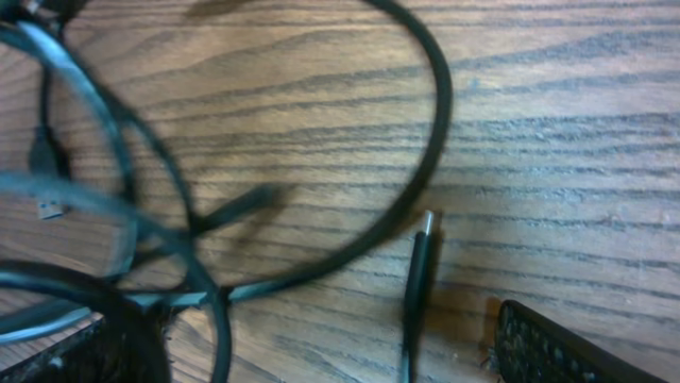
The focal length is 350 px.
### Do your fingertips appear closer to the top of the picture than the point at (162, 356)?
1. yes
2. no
1

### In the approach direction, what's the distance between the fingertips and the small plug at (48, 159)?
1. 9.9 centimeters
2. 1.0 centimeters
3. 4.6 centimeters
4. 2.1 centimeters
1

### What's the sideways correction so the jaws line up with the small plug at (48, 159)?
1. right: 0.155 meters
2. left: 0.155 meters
2

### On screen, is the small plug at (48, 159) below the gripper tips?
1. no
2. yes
1

